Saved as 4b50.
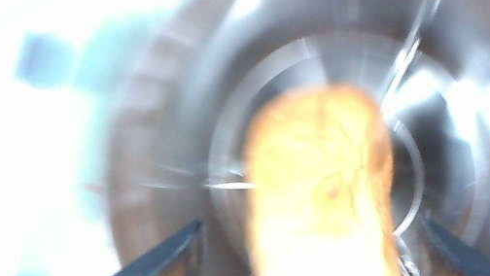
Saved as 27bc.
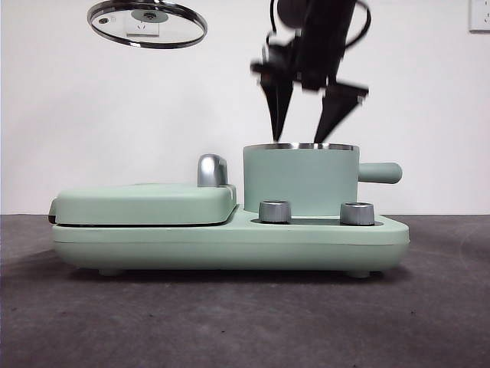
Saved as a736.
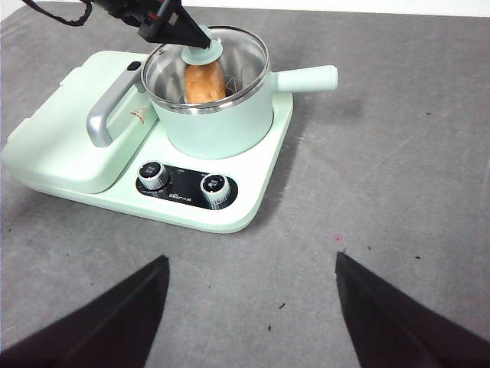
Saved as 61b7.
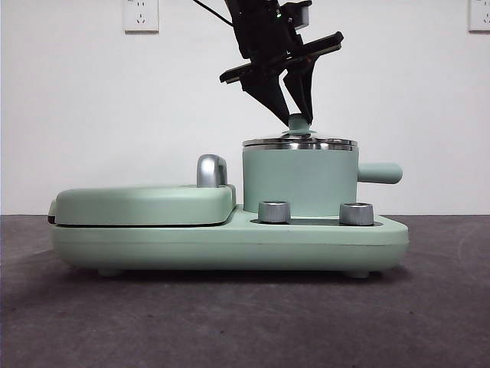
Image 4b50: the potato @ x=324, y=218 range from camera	5.2 inches
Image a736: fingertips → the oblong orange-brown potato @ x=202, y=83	13.0 inches
